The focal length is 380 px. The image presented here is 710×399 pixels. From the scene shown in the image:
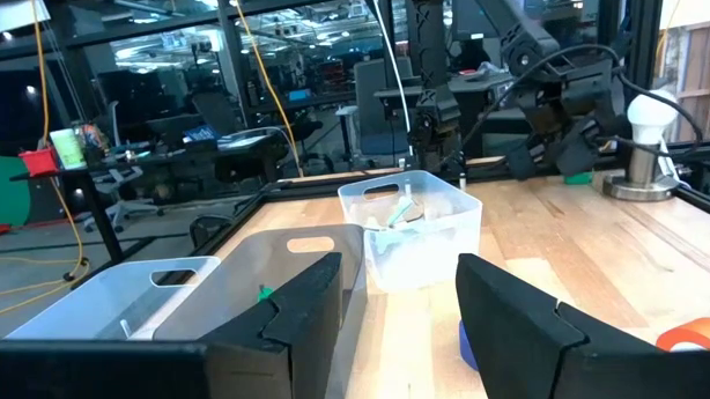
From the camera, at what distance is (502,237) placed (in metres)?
0.53

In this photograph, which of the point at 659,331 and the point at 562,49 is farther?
the point at 562,49

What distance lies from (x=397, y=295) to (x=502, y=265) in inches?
5.59

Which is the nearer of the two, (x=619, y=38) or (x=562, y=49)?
(x=562, y=49)

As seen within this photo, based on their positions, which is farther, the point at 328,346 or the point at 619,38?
the point at 619,38

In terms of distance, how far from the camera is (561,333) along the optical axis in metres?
0.06

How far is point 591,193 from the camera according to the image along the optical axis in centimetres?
63.8

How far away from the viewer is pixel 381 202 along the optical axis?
0.68 metres

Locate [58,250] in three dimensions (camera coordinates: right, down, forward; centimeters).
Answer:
(-273.9, 47.1, 348.2)

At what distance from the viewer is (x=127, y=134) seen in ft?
11.42

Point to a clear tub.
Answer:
[413,230]

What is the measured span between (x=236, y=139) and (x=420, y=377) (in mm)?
2280

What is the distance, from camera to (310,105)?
3.42 m

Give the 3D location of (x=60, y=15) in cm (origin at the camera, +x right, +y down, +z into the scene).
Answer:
(-271.5, -169.5, 350.7)

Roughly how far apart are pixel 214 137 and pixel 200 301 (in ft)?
7.32

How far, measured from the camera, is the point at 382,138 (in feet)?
7.42

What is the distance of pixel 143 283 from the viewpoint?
1.416 feet

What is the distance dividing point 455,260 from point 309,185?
1.698 ft
